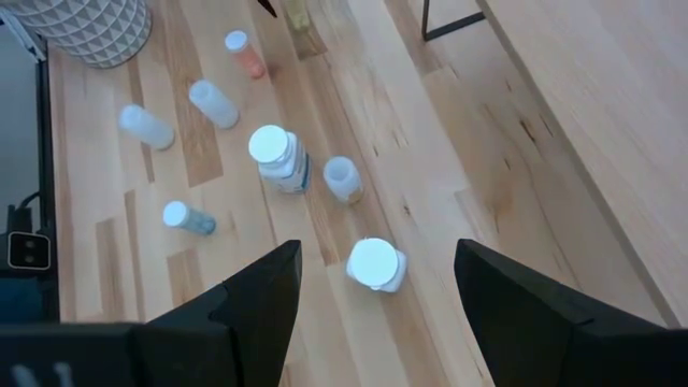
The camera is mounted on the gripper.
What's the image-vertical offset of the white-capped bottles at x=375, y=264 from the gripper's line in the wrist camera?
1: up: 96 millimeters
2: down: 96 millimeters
2
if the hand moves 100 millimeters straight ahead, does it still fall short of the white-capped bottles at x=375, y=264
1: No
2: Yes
2
